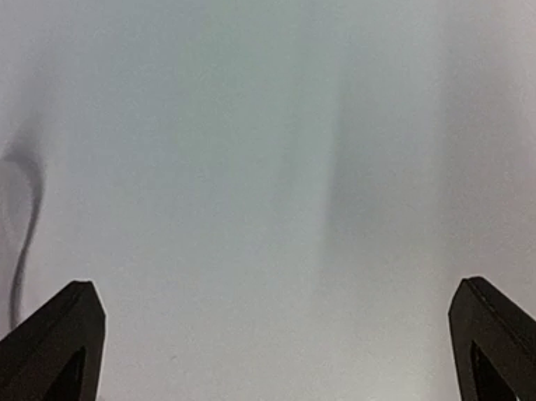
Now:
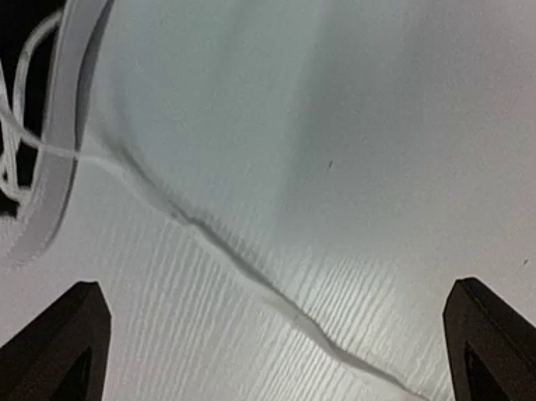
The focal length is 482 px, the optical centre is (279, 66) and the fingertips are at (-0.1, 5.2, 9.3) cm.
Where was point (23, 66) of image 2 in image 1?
out of view
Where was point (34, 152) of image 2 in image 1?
out of view
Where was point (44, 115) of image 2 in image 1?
out of view
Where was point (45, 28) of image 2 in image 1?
out of view
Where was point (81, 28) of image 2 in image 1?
[3, 273]
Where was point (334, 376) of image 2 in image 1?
out of view
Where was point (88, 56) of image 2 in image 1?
[16, 291]
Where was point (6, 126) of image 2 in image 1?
out of view
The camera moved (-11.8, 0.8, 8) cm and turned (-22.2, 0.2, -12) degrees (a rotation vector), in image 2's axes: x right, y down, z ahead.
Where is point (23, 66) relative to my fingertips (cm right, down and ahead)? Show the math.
Same point in image 1: out of view, so can't triangulate
Depth ≈ 21.9 cm
Right of the camera ≈ -12.9 cm
Down from the camera ≈ 0.0 cm
From the fingertips = (right, down, depth) - fingertips = (-12.9, 0.0, 21.9) - (-0.1, 5.2, 9.3) = (-12.8, -5.2, 12.6) cm
Is that point where the fingertips would close? no
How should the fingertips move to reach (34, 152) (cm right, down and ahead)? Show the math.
Same point in image 1: out of view, so can't triangulate
Depth ≈ 23.1 cm
Right of the camera ≈ -13.1 cm
Down from the camera ≈ 4.6 cm
From the fingertips = (right, down, depth) - fingertips = (-13.1, 4.6, 23.1) - (-0.1, 5.2, 9.3) = (-13.0, -0.6, 13.8) cm
Is that point where the fingertips would close? no
